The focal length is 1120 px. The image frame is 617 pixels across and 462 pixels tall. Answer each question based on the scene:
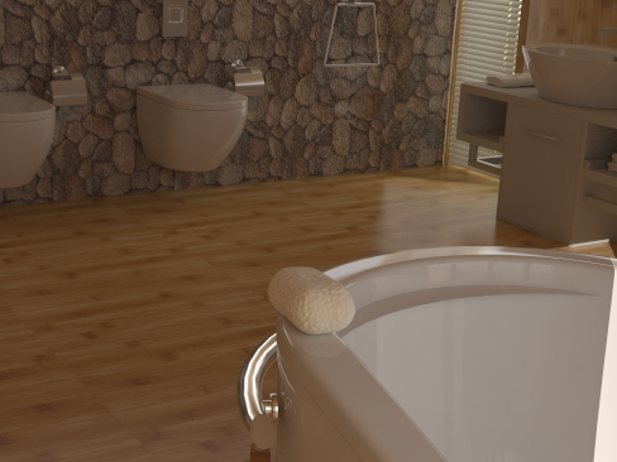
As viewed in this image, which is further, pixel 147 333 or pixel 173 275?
pixel 173 275

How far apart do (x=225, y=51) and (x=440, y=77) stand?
1305 millimetres

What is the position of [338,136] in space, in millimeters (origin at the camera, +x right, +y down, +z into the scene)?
(150, -480, 5720)

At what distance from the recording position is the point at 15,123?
4.28 meters

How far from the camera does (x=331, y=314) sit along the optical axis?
1664 millimetres

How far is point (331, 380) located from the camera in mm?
1578

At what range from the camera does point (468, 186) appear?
5.71 m

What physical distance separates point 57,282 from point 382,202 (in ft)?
6.08

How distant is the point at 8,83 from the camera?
4739mm

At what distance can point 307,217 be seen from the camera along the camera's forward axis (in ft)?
16.3

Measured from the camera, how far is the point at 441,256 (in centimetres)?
212

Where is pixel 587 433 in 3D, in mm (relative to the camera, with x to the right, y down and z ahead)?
(530, 386, 2155)

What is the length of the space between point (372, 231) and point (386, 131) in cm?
120

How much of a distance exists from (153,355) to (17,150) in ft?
4.52

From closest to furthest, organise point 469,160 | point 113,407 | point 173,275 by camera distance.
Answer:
1. point 113,407
2. point 173,275
3. point 469,160

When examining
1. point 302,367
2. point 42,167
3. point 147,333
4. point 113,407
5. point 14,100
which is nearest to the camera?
point 302,367

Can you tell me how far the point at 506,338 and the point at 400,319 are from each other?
0.23 metres

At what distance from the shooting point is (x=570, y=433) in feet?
7.10

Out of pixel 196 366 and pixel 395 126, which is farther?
pixel 395 126

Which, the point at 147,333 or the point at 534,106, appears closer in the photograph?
the point at 147,333

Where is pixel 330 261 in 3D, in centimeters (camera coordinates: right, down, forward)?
(8, 12, 436)

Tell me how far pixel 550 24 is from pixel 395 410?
4170 millimetres

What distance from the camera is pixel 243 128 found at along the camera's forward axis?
4936mm
